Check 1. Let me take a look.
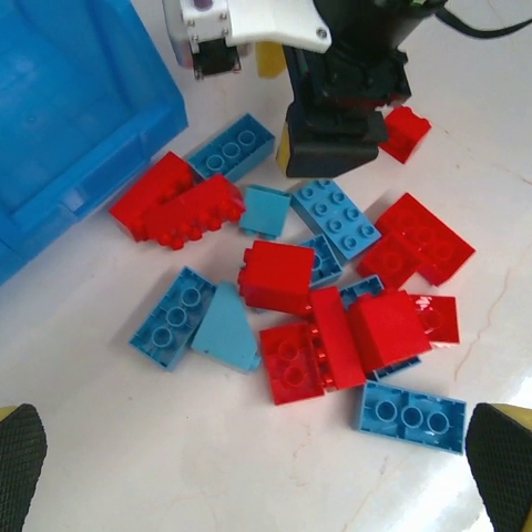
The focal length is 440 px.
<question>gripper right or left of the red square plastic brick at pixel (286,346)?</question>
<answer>left</answer>
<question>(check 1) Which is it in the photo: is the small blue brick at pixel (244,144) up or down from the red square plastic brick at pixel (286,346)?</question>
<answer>up</answer>
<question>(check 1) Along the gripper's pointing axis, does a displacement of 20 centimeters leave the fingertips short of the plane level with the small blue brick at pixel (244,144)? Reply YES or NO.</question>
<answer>YES</answer>
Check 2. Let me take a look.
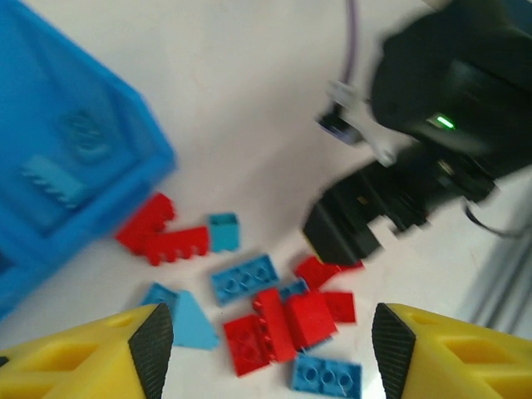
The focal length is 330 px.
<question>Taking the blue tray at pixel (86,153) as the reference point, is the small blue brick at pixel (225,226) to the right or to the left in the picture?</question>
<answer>right</answer>
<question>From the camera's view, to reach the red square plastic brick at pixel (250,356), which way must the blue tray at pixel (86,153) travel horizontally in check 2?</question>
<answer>right</answer>
